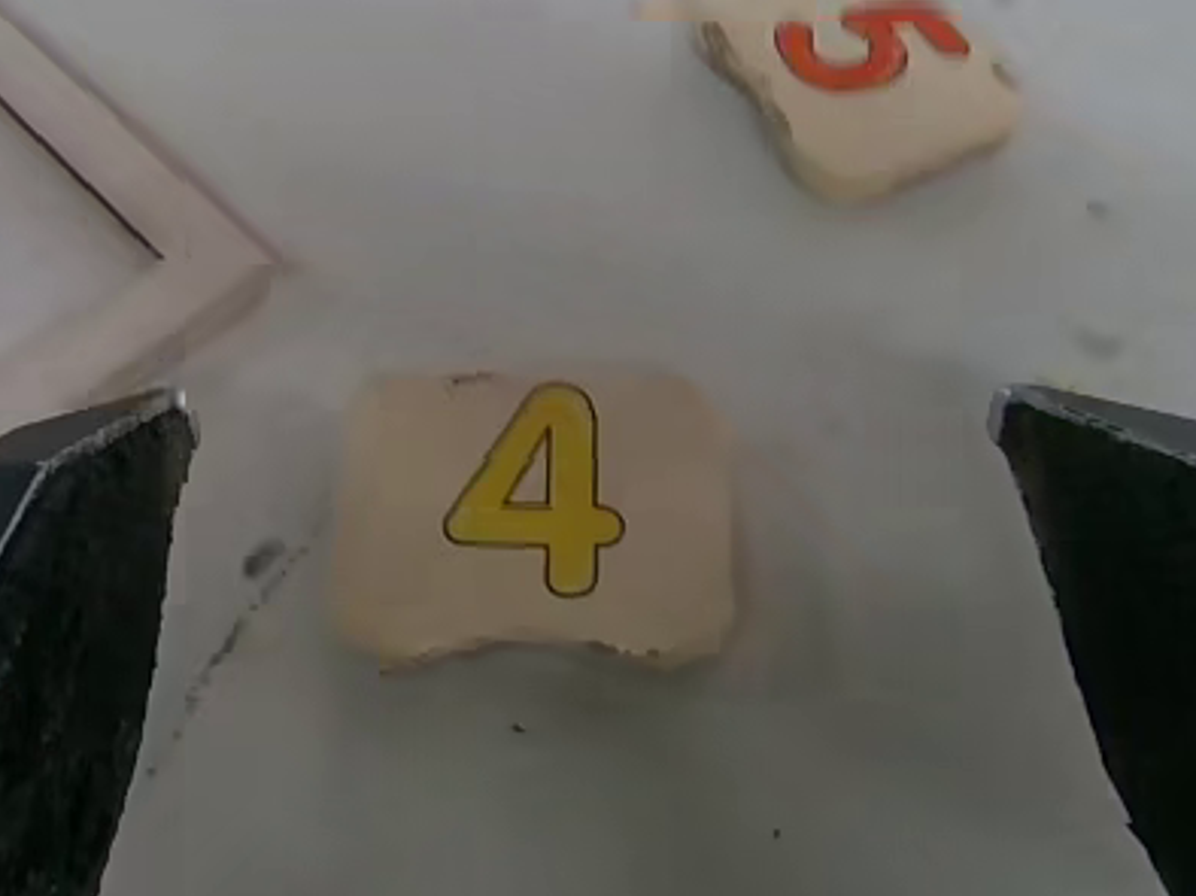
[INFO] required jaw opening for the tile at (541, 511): 3.6 centimetres
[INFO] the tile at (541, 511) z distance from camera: 10.8 centimetres
